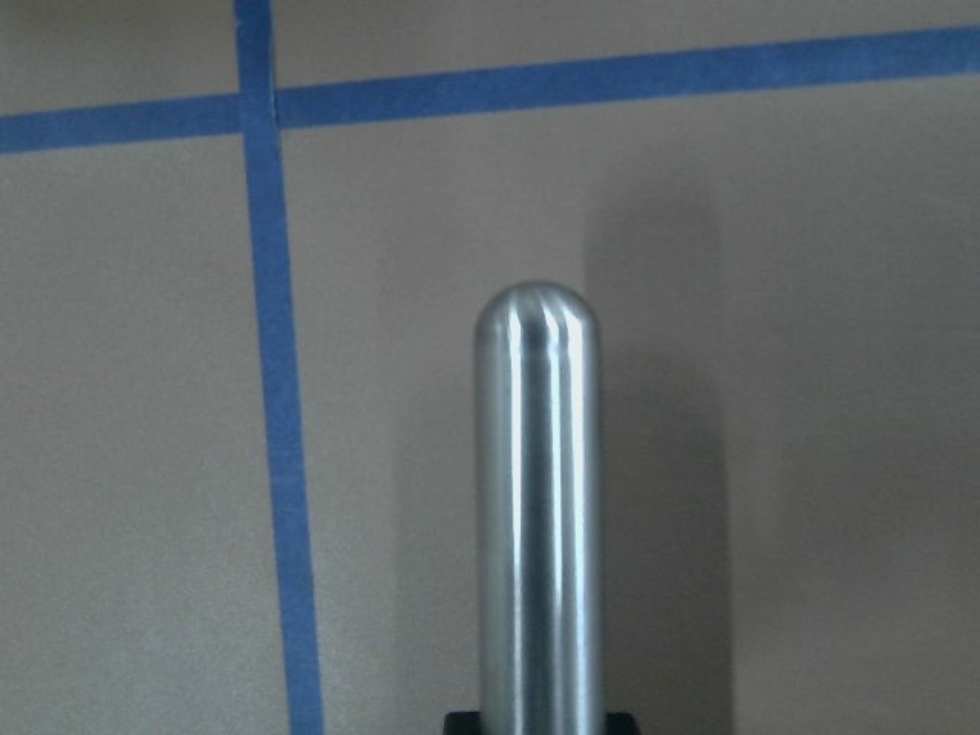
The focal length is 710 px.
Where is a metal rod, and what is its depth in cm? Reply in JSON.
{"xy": [536, 329], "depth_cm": 13.3}
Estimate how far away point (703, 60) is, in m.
0.157
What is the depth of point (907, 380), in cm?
15.8
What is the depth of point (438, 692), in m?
0.183
